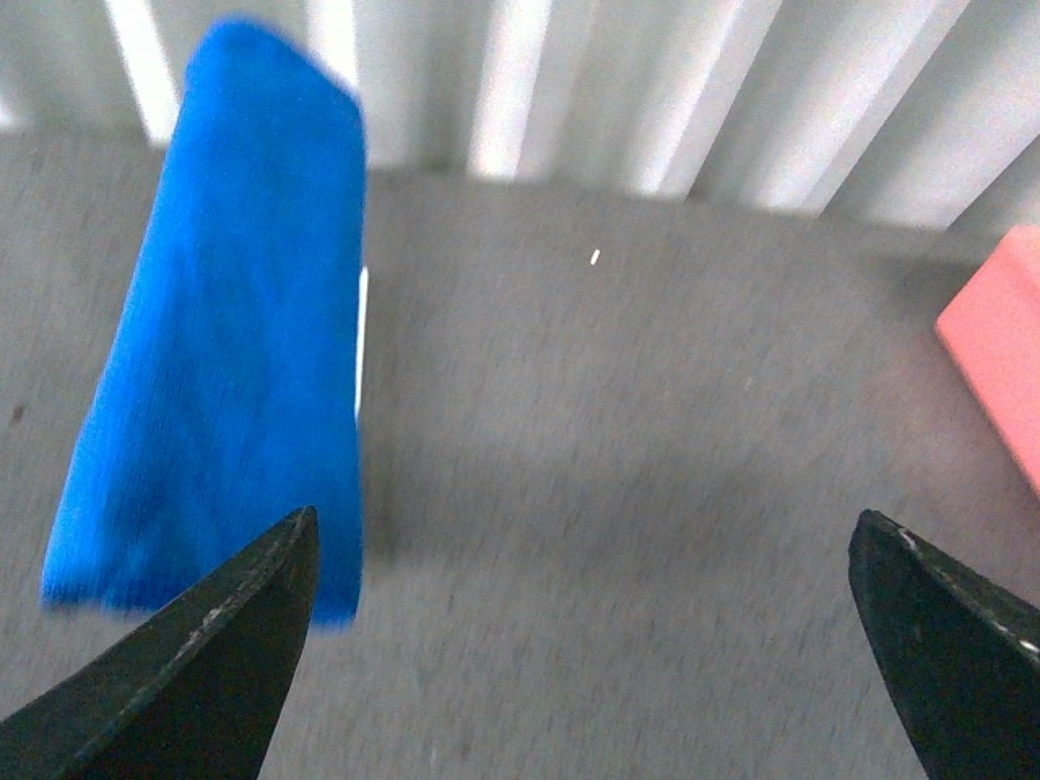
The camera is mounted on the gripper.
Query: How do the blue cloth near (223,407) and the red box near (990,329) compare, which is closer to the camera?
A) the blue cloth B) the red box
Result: A
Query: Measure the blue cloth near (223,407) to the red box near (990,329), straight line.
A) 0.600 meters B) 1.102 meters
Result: A
